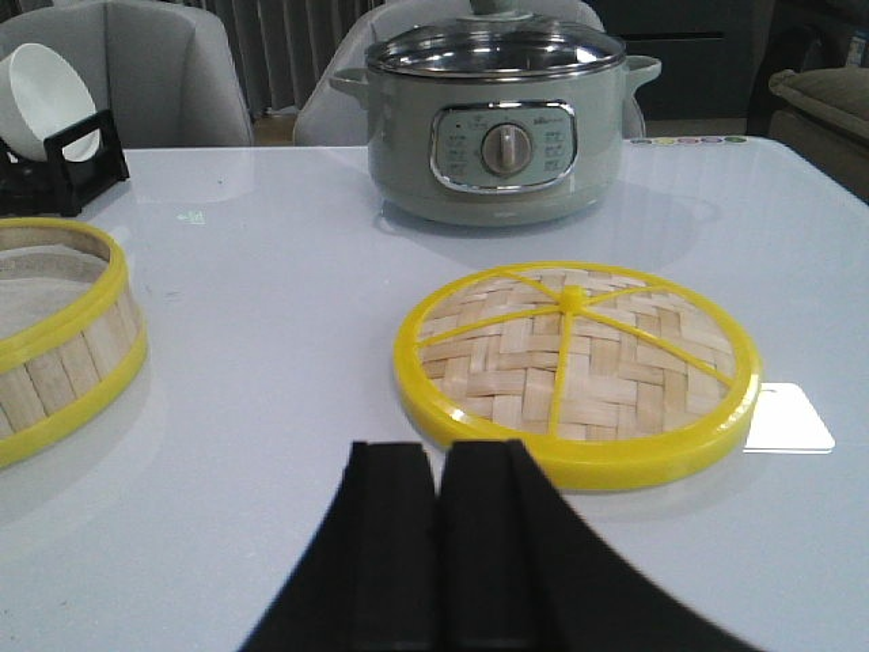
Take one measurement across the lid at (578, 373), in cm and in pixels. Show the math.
True size ≈ 21.0 cm
Edge pixels: (404, 323), (749, 422)
Size in pixels = √((749 - 404)² + (422 - 323)²) = 359 px
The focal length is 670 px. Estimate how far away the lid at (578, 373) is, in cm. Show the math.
Distance = focal length × true size / size in pixels = 670 × 21.0 / 359 = 39.2 cm
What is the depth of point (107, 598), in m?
0.293
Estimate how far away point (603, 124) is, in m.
0.577
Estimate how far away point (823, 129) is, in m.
1.372
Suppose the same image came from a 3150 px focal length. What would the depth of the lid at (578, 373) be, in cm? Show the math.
Distance = focal length × true size / size in pixels = 3150 × 21.0 / 359 = 184.3 cm
